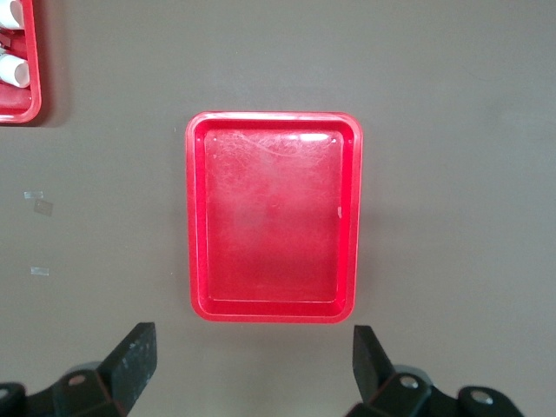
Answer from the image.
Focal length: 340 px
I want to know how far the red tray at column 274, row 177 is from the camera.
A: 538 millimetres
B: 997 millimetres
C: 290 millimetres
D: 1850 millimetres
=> A
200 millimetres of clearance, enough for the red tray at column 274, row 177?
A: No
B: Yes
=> A
